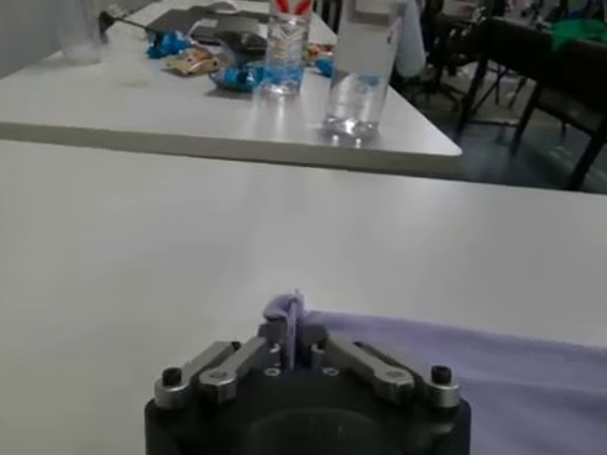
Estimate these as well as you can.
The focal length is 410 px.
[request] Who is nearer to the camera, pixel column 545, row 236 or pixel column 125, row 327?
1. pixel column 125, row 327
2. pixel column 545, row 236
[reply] 1
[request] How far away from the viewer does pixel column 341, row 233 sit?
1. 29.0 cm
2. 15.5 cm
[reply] 1
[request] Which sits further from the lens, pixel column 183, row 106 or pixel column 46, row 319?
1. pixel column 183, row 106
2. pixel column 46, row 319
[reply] 1
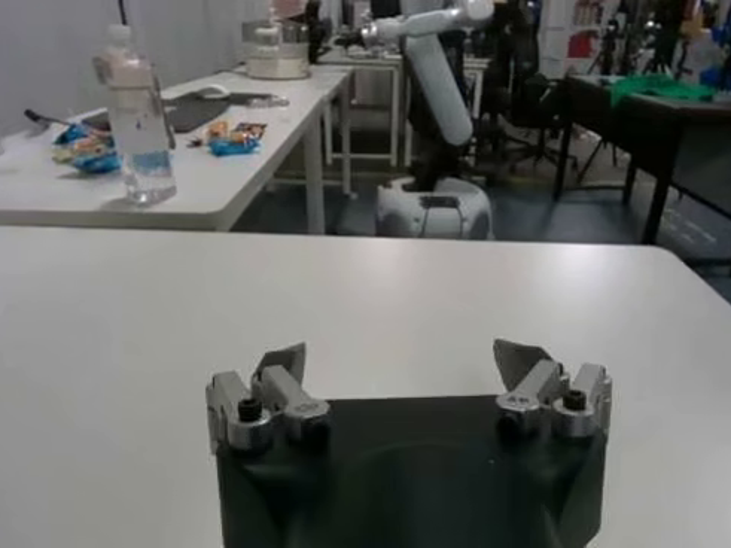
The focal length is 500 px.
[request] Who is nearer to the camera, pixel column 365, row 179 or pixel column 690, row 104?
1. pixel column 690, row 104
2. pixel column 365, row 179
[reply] 1
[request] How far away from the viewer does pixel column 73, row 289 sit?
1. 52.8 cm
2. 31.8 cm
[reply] 1
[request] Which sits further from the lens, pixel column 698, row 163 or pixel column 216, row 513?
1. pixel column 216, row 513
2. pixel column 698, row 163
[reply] 2
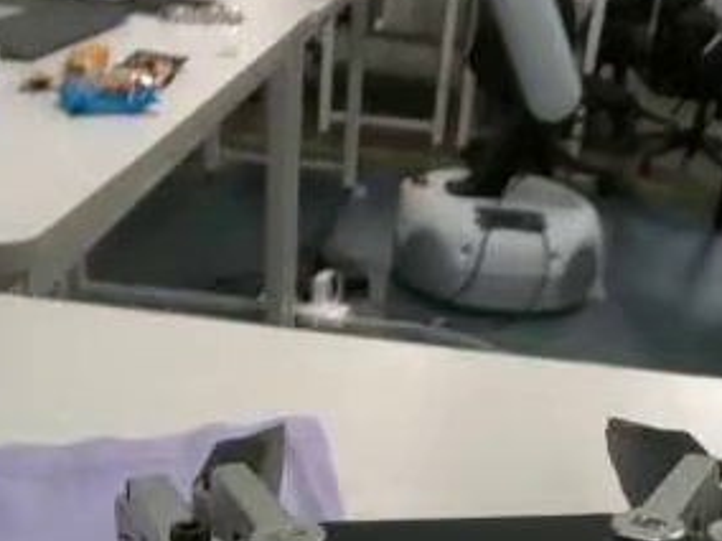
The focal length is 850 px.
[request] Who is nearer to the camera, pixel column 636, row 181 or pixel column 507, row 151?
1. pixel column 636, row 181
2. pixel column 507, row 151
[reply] 2
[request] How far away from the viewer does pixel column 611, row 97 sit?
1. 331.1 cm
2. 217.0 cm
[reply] 1
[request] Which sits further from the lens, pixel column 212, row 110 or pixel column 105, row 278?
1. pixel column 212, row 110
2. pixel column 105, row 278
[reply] 2
